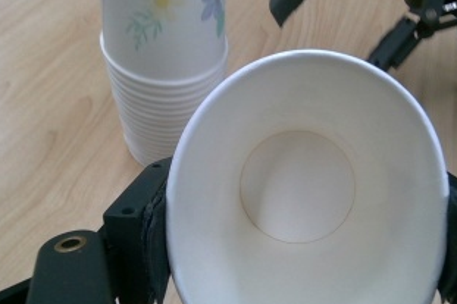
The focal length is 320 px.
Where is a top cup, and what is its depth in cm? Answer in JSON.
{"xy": [165, 41], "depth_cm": 15.3}
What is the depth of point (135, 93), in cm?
17.9
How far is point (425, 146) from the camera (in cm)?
8.0
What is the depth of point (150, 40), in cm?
15.2
